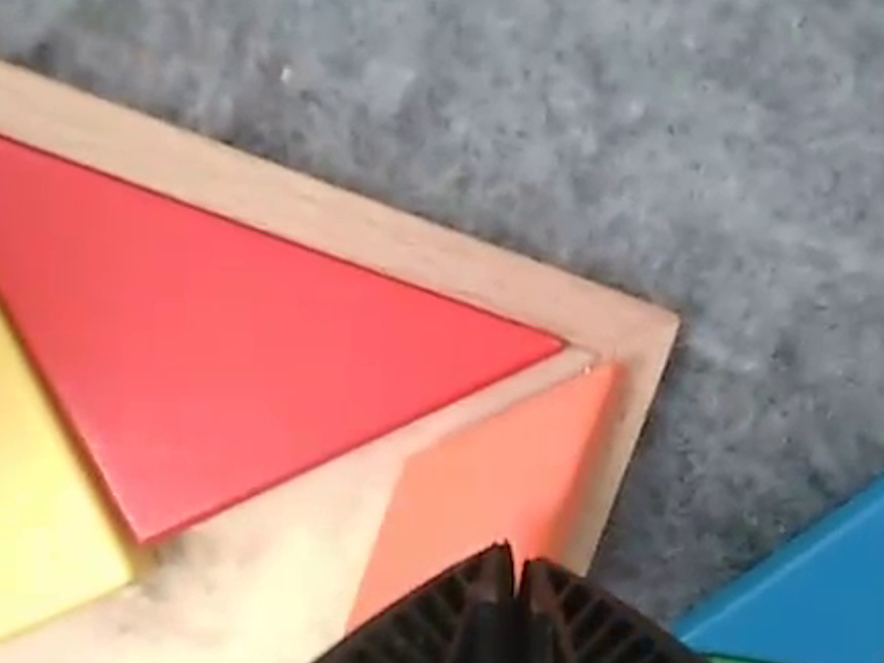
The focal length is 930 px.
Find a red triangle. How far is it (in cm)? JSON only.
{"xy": [215, 357], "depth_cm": 13.3}
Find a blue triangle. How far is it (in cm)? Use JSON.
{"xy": [815, 604], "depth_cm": 14.4}
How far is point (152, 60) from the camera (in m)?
0.139
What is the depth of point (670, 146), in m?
0.142
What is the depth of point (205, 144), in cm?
13.1
